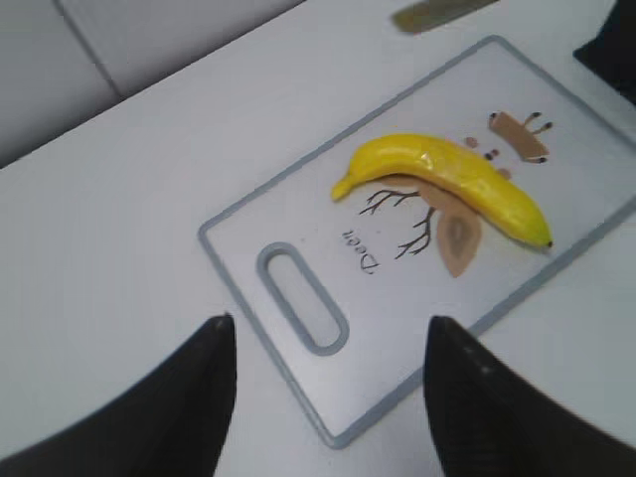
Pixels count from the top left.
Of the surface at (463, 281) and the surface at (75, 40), the surface at (463, 281) is lower.
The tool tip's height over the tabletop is 28.3 cm.
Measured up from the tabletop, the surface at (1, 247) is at 0.0 cm.
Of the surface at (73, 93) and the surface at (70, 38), the surface at (73, 93) is lower.
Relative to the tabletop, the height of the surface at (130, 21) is 6.4 cm.
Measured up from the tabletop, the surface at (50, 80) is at 4.7 cm.
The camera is 40.5 cm above the tabletop.
